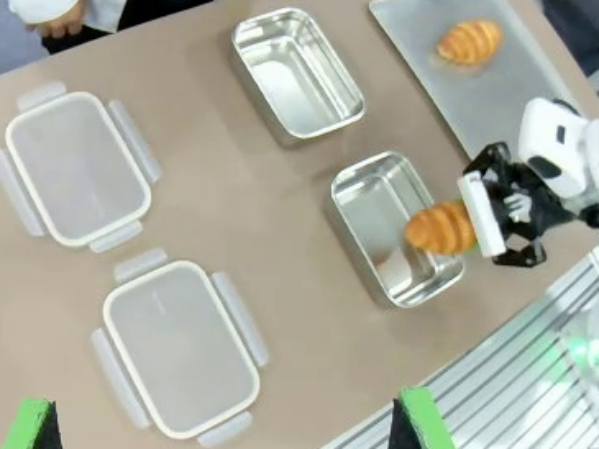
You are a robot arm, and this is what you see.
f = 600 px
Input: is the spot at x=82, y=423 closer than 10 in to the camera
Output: no
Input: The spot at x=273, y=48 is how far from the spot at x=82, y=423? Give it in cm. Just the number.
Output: 55.7
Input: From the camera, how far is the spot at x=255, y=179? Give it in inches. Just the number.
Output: 29.5
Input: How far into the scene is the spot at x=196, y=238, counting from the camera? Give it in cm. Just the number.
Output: 70.0
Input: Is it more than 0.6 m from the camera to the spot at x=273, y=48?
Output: yes
